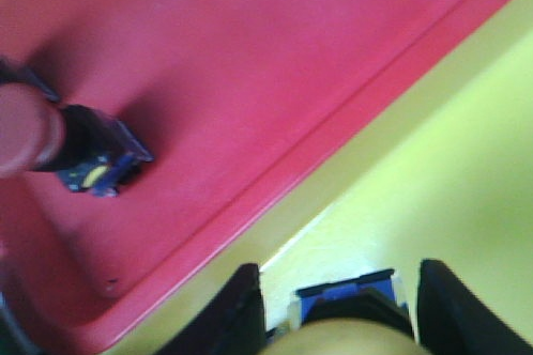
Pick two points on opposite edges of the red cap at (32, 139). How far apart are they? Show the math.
Physical span ≈ 3.3 cm
Edges: (32, 88), (32, 168)
Apparent span = 168 − 88 = 80 px
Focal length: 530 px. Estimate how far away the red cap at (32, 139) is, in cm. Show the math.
Distance from the camera = focal length × physical span / apparent span = 530 × 3.3 / 80 = 21.9 cm
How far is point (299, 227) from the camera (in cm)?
26.0
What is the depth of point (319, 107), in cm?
27.0
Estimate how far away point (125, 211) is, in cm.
28.0
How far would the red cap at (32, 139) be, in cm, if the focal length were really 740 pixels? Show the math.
Distance from the camera = focal length × physical span / apparent span = 740 × 3.3 / 80 = 30.5 cm
